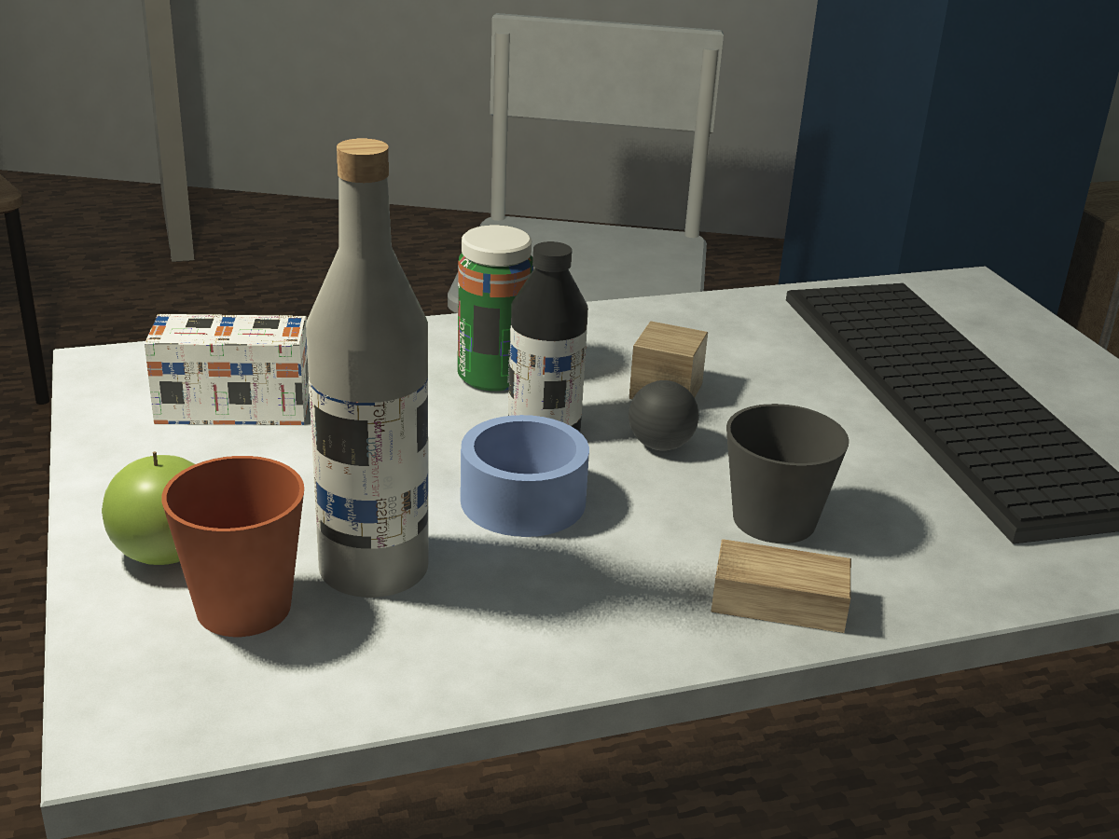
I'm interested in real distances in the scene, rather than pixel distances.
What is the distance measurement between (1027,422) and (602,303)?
42.3 centimetres

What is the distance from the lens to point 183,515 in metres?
0.858

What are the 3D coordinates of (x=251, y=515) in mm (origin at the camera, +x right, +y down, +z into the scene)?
(-205, 64, 889)

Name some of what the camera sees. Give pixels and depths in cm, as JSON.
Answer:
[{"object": "cup", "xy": [781, 487], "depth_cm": 94.3}, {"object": "bottle", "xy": [548, 340], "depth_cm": 103.6}]

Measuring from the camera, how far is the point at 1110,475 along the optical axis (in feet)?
3.449

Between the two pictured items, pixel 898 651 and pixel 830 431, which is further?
pixel 830 431

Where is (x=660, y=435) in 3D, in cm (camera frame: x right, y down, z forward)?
(8.0, 1.3, 105.5)

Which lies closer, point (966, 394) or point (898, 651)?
point (898, 651)

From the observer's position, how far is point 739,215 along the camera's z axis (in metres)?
3.822

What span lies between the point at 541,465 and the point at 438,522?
0.333 ft

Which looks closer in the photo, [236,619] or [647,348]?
[236,619]

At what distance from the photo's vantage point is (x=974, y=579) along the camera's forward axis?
95.1cm

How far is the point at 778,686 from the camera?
85.9cm

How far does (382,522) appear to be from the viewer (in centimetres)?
87.2

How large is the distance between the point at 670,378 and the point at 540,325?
0.156 m

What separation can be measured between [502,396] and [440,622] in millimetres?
314

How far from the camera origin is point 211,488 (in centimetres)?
87.4

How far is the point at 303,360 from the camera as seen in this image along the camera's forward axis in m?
1.085
